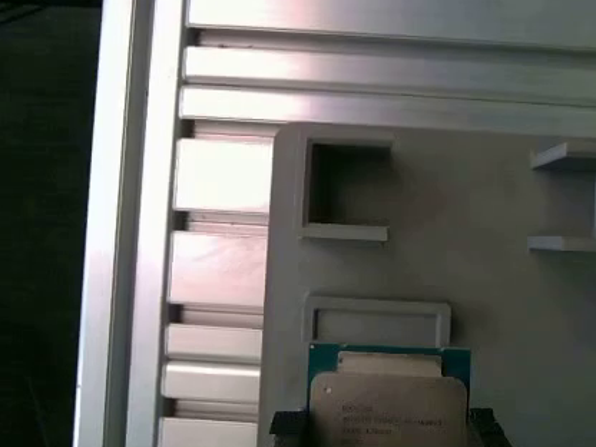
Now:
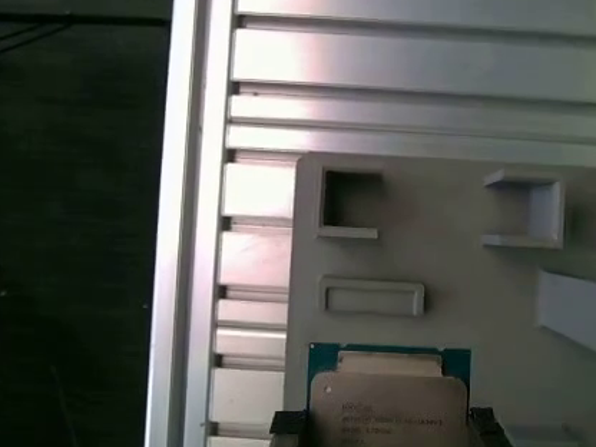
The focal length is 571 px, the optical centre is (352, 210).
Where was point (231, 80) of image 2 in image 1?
[186, 27]
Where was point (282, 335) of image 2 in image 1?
[252, 371]
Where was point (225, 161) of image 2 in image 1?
[179, 135]
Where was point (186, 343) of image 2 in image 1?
[126, 379]
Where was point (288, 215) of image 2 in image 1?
[263, 209]
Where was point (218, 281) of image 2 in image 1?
[168, 298]
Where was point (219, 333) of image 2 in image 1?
[170, 369]
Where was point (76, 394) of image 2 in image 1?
[53, 408]
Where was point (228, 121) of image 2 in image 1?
[182, 82]
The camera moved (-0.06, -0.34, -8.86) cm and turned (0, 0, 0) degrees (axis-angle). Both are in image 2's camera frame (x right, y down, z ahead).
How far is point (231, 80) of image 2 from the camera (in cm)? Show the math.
In image 1: (186, 27)
Lens distortion: small
Corrected for the turn = (186, 27) rotated by (0, 0, 0) degrees = (186, 27)
Shift in y = 27 - 80 = -53 px
Pixels from centre = 27 - 210 = -183 px
Depth = (focal length × move down - pixels from centre × move ahead) / shift = (571 × (-0.34) - (-183) × (-8.86)) / (-53) = (-194.14 - 1621.38) / (-53) = -1815.52 / (-53) = 34.3 cm
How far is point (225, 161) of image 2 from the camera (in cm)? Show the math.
In image 1: (179, 135)
Lens distortion: small
Corrected for the turn = (179, 135) rotated by (0, 0, 0) degrees = (179, 135)
Shift in x = 179 - 225 = -46 px
Pixels from centre = 179 - 352 = -173 px
Depth = (focal length × move right - pixels from centre × move ahead) / shift = (571 × (-0.06) - (-173) × (-8.86)) / (-46) = (-34.26 - 1532.78) / (-46) = -1567.04 / (-46) = 34.1 cm
